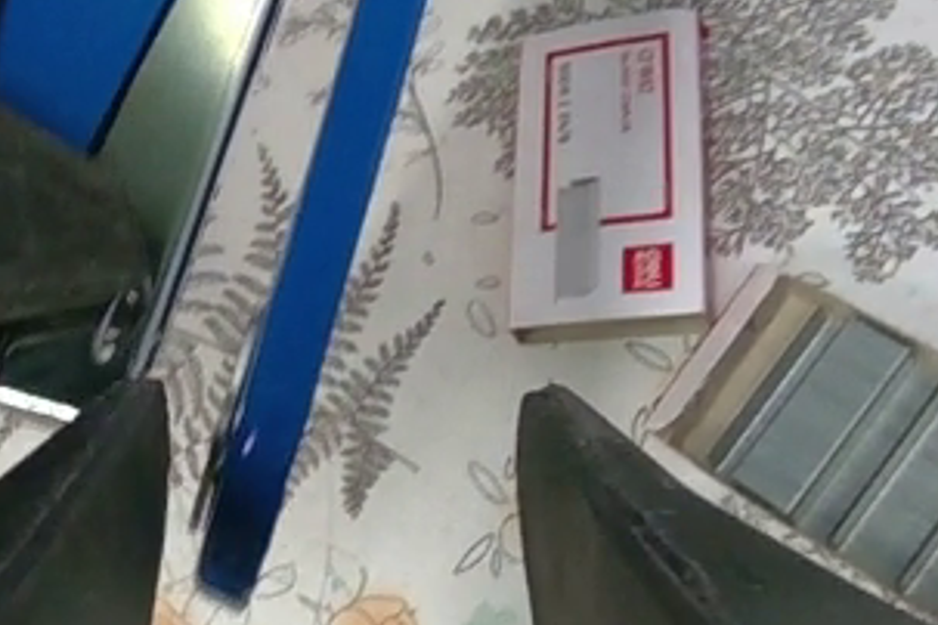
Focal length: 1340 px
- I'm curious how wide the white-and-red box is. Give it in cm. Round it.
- 4 centimeters
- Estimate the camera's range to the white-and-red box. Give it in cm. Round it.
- 27 centimeters
